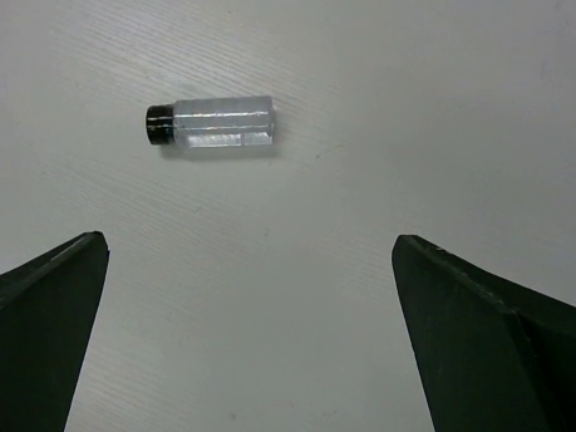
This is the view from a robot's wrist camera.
[request] Bucketing x into two bins where bin 0 is the left half, which does the black cap located at column 160, row 114 fall in, column 0 or column 1?
[reply] column 0
[request] If the image were rotated by four quarter turns, would the black cap located at column 160, row 114 sit on the right or left?
[reply] left
